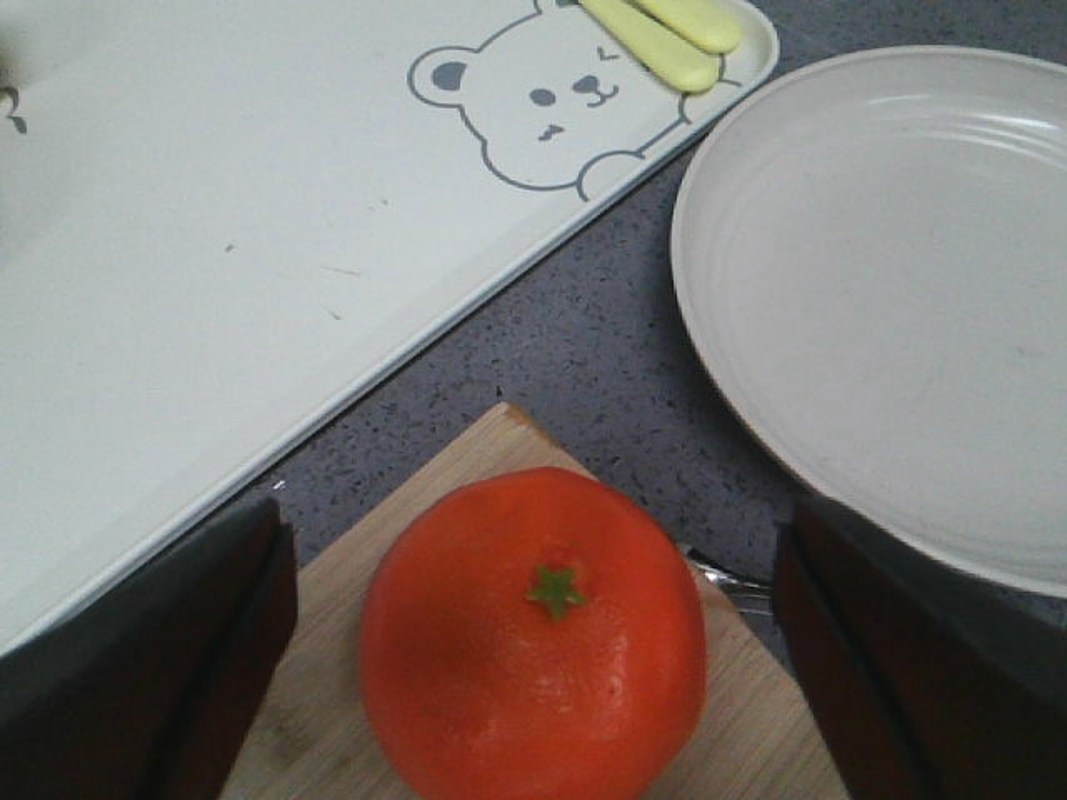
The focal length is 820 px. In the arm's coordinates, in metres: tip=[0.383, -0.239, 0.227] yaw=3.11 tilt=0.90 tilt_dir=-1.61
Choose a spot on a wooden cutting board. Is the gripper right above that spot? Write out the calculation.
Wooden cutting board: pixel (757, 749)
Where the gripper would land: (522, 652)
Offset right in the image ~ 0.054 m
Offset up in the image ~ -0.007 m
Image right, in the arm's axes = (cos(yaw), sin(yaw)) = (cos(3.11), sin(3.11)) = (-1.000, 0.032)
Image up, in the arm's axes = (-sin(yaw), cos(yaw)) = (-0.032, -1.000)
Move = offset right * image right + offset up * image up = 0.054 * (-1.000, 0.032) + (-0.007) * (-0.032, -1.000) = (-0.054, 0.009) m
Goal = tip + move = (0.383, -0.239) + (-0.054, 0.009) = (0.329, -0.230) m
Length of the move = sqrt((-0.054)**2 + 0.009**2) = 0.055 m
Lined up (within 0.02 m)? 0.055 >= 0.02, so no
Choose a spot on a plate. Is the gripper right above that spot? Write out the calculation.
Plate: pixel (869, 237)
Where the gripper would land: (522, 652)
Offset right in the image ~ 0.116 m
Offset up in the image ~ 0.153 m
Image right, in the arm's axes = (cos(yaw), sin(yaw)) = (cos(3.11), sin(3.11)) = (-1.000, 0.032)
Image up, in the arm's axes = (-sin(yaw), cos(yaw)) = (-0.032, -1.000)
Move = offset right * image right + offset up * image up = 0.116 * (-1.000, 0.032) + 0.153 * (-0.032, -1.000) = (-0.121, -0.149) m
Goal = tip + move = (0.383, -0.239) + (-0.121, -0.149) = (0.262, -0.388) m
Length of the move = sqrt((-0.121)**2 + (-0.149)**2) = 0.192 m
Lined up (within 0.02 m)? 0.192 >= 0.02, so no
